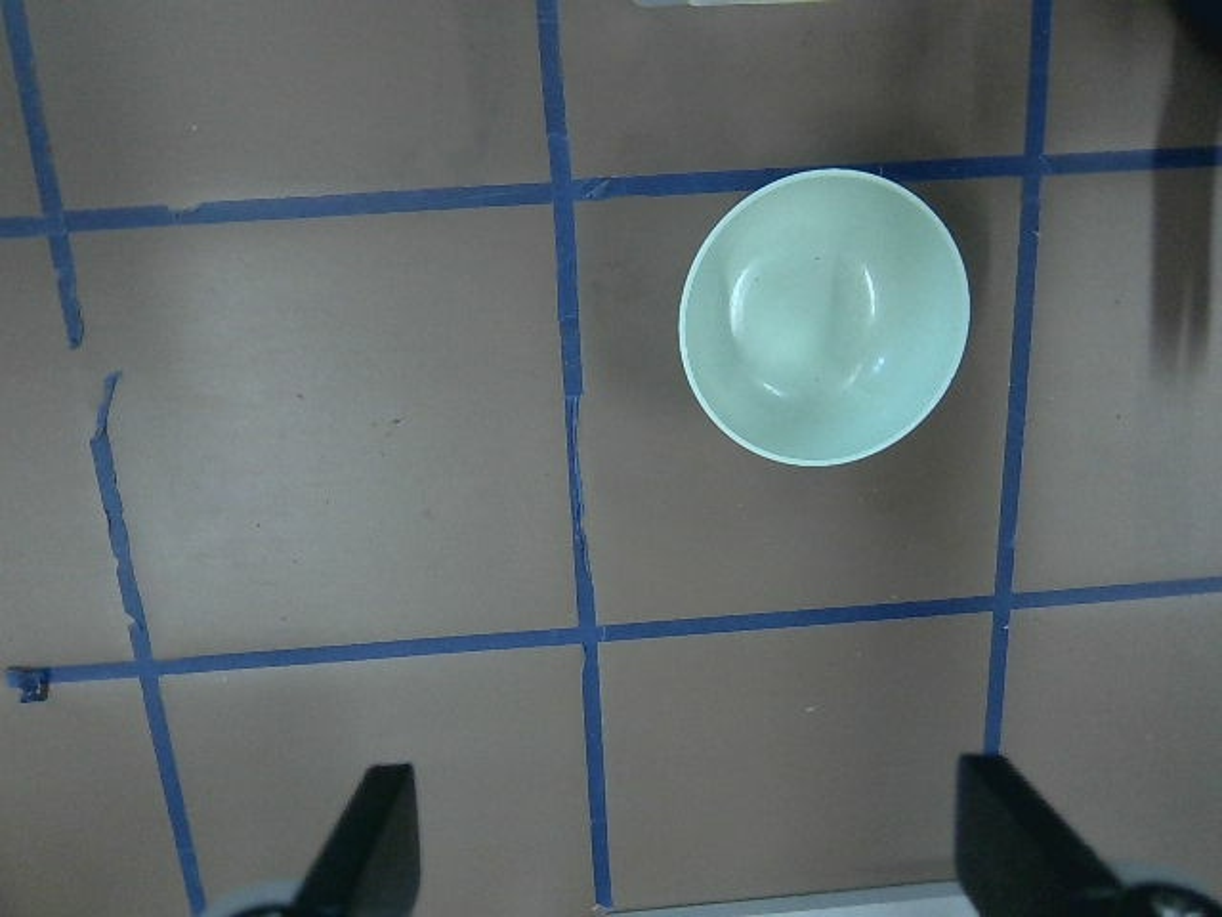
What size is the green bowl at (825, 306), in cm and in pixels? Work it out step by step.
Actual span ≈ 13.4 cm
Edge pixels: (824, 170), (824, 465)
Apparent span = 465 − 170 = 295 px
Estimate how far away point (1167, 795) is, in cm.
55.3
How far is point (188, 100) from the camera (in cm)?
41.8
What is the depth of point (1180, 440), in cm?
49.1
